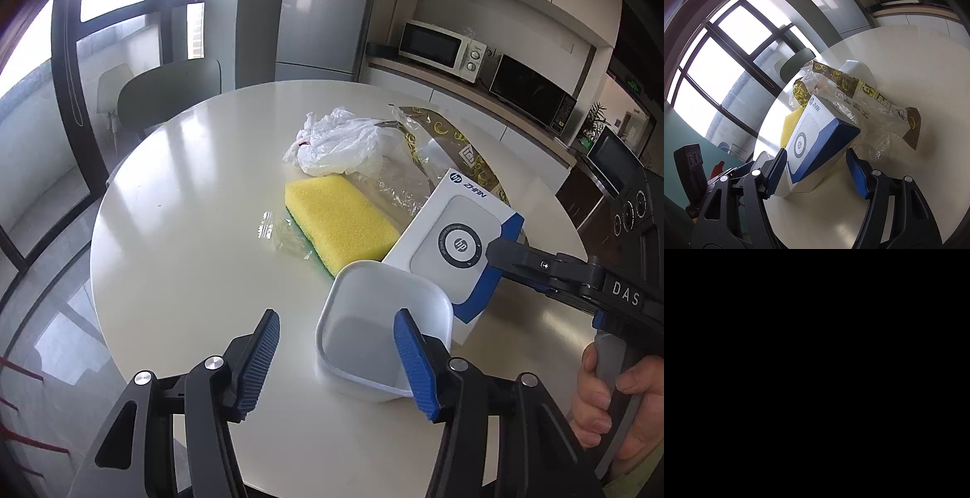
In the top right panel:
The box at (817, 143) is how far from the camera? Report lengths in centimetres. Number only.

11.0

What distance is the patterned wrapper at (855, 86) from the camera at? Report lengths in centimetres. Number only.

12.8

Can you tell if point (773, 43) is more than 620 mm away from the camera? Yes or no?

Yes.

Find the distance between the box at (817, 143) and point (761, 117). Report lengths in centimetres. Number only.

222.5

